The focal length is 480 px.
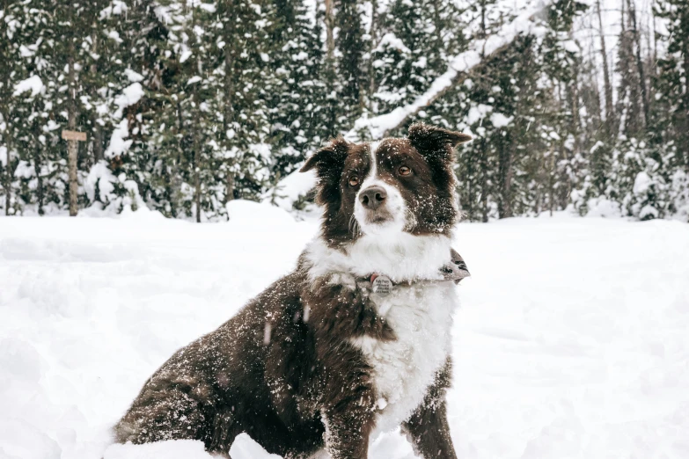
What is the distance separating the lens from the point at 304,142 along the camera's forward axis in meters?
23.9

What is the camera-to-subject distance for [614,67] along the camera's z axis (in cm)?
3697

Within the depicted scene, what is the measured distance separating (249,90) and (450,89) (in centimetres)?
711

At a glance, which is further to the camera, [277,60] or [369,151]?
[277,60]

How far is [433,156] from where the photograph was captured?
10.3 ft

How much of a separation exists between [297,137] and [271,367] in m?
22.0

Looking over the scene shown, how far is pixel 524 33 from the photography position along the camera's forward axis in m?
17.2

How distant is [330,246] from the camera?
3041mm

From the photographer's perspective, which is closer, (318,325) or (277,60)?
(318,325)

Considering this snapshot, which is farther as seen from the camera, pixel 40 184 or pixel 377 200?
pixel 40 184

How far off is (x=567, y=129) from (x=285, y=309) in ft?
77.2

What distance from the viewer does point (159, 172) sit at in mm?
18391

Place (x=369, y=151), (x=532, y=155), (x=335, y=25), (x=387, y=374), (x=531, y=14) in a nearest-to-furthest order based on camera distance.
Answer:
1. (x=387, y=374)
2. (x=369, y=151)
3. (x=531, y=14)
4. (x=532, y=155)
5. (x=335, y=25)

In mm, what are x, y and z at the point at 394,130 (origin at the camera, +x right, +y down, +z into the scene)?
(1744, -3442, 16578)

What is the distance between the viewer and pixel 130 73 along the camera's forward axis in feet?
58.4

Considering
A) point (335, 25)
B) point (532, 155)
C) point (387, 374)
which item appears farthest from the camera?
point (335, 25)

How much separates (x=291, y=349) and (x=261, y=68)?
17296mm

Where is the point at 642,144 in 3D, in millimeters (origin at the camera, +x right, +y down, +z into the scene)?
(12551, -3573, 20062)

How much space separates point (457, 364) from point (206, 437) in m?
2.79

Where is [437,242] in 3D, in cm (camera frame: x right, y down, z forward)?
(59, 8, 302)

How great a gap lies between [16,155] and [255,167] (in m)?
10.5

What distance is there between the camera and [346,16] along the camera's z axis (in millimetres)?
25812

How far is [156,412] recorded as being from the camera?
2607mm
